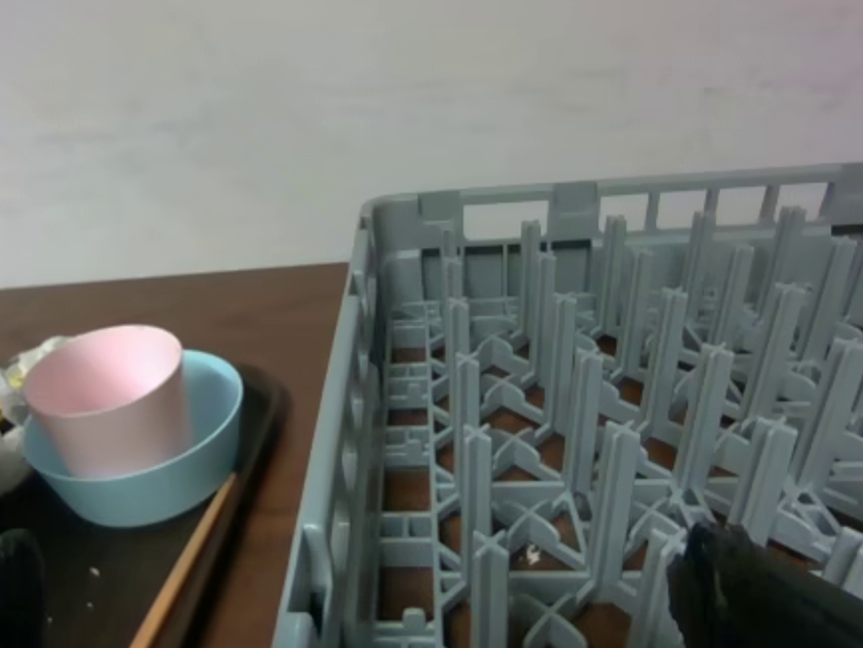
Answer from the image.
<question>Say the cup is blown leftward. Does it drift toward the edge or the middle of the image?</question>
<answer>the edge</answer>
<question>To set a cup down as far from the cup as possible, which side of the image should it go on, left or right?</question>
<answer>right</answer>
